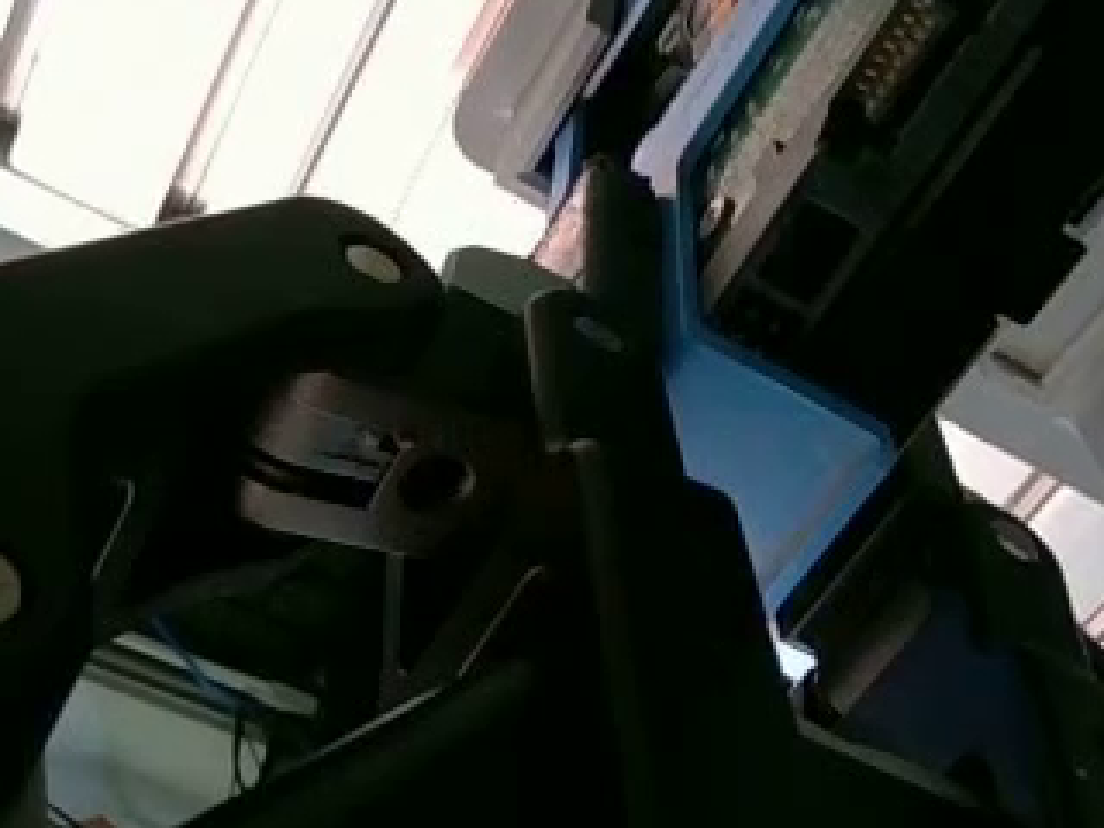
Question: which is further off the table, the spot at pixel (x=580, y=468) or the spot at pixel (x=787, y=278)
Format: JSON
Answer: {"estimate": "spot at pixel (x=580, y=468)"}

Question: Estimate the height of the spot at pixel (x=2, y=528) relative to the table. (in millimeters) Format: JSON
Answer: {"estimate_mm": 206}

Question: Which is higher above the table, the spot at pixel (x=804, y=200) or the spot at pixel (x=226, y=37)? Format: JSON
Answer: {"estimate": "spot at pixel (x=804, y=200)"}

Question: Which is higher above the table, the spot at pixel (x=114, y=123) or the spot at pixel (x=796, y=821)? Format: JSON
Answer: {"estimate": "spot at pixel (x=796, y=821)"}

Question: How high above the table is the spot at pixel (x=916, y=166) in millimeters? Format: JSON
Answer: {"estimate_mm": 153}

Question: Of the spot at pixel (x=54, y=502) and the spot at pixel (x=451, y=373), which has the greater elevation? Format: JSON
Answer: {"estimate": "spot at pixel (x=54, y=502)"}

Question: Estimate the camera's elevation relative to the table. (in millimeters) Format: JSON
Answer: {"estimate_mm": 263}

